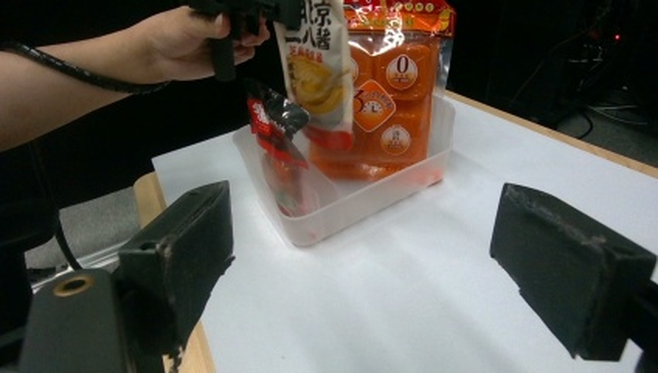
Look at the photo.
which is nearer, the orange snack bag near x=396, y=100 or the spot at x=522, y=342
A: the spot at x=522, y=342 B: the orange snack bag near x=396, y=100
A
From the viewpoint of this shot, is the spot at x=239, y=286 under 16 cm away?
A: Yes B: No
B
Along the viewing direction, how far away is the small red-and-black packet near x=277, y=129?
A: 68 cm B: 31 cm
B
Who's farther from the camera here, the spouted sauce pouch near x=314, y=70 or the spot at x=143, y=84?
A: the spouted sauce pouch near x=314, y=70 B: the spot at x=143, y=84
B
